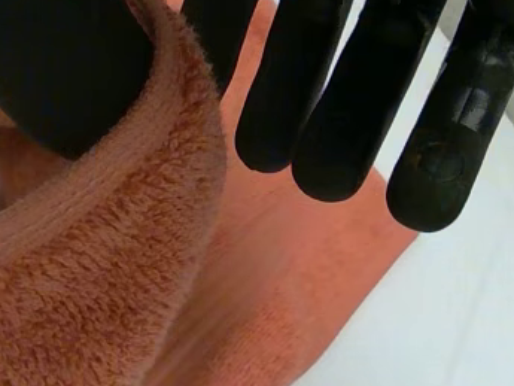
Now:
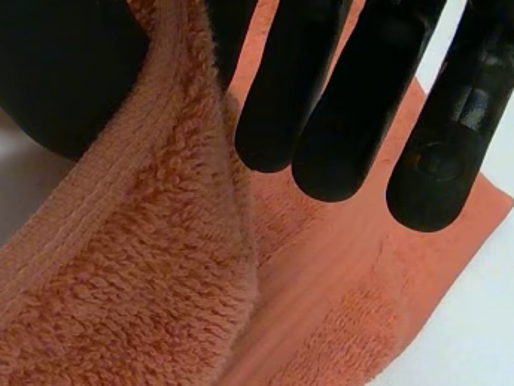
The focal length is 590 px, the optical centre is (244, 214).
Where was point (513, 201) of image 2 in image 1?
hidden
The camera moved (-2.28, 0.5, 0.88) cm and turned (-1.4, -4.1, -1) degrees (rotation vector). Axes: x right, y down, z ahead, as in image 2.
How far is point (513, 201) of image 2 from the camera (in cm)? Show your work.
Match in image 1: hidden, so can't triangulate
Depth ≈ 38.0 cm
